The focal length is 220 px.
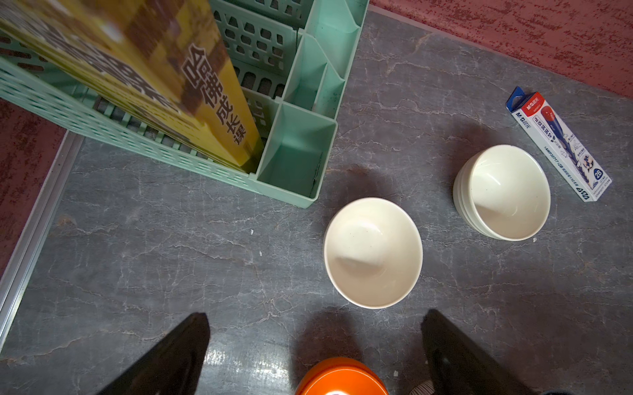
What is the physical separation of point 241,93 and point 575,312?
0.54 m

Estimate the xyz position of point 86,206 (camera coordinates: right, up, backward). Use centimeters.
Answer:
(-28.4, -1.2, -27.7)

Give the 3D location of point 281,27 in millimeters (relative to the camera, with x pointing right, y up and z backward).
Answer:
(-37, 173, -244)

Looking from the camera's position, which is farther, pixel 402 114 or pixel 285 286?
pixel 402 114

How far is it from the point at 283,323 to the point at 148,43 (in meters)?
0.29

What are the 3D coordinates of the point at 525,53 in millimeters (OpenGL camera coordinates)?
(376, 238, -395)

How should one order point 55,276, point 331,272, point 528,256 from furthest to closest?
point 528,256 → point 55,276 → point 331,272

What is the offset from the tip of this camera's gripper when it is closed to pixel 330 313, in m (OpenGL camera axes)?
(0.021, -0.096, -0.200)

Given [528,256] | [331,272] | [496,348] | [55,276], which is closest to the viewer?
[331,272]

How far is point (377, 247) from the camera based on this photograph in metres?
0.30

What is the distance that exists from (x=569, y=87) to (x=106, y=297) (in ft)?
2.51

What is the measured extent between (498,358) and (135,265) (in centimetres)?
50.1

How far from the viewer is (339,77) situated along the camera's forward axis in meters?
0.29

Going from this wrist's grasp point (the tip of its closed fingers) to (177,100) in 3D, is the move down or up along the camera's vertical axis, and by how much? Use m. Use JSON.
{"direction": "up", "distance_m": 0.092}

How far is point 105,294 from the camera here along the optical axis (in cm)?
26.6

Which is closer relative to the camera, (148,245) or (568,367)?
(148,245)

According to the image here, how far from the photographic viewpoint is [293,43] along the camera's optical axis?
259 millimetres

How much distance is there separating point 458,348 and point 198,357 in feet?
0.31

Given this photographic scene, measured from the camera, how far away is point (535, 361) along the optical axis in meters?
0.32

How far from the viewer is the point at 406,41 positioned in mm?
361

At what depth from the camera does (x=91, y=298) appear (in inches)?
10.40

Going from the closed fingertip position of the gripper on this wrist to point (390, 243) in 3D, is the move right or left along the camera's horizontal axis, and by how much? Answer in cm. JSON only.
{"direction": "right", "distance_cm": 10.1}

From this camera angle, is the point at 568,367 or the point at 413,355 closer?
the point at 413,355

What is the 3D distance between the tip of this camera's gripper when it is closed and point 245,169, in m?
0.18

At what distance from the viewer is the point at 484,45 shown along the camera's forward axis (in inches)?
15.82

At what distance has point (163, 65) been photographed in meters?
0.09

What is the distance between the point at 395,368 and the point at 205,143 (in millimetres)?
342
